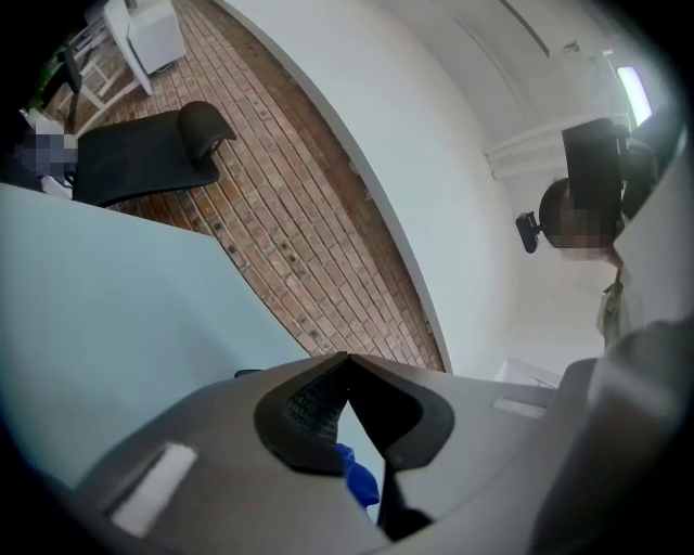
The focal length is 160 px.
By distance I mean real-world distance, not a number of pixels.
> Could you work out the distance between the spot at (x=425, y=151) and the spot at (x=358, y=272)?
76.5 cm
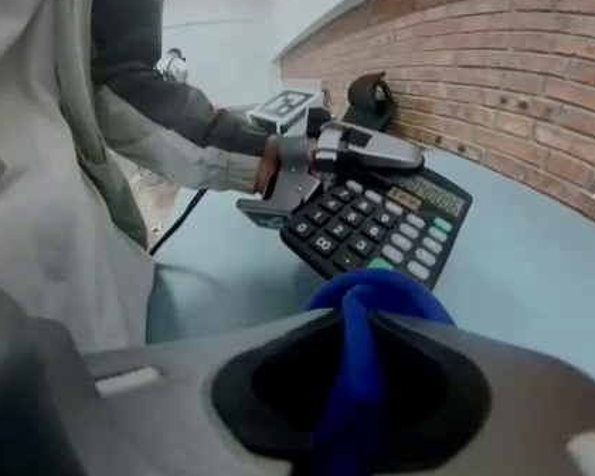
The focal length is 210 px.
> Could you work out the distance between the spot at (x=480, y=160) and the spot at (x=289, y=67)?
280.2 cm
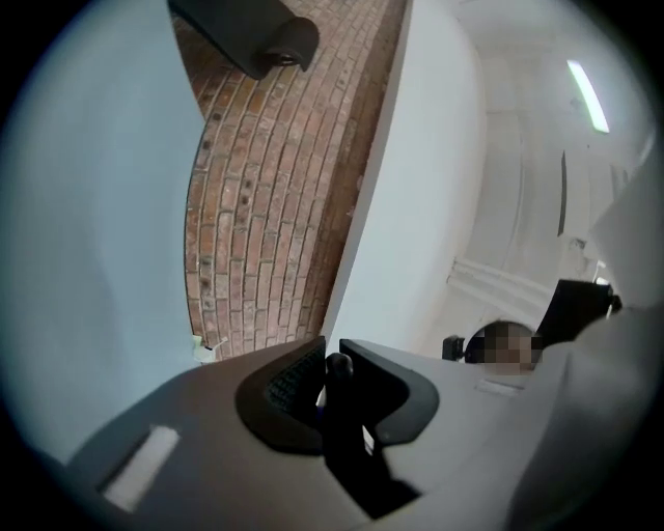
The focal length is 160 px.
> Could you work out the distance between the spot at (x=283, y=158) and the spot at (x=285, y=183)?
9.8 cm
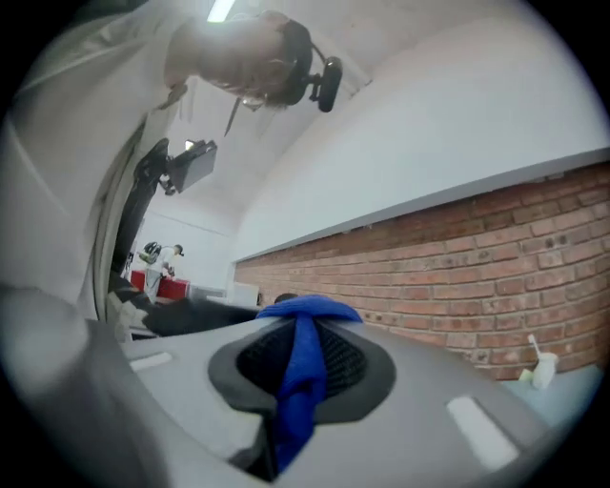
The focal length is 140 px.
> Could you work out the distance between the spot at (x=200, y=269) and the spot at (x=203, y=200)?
172.0 cm
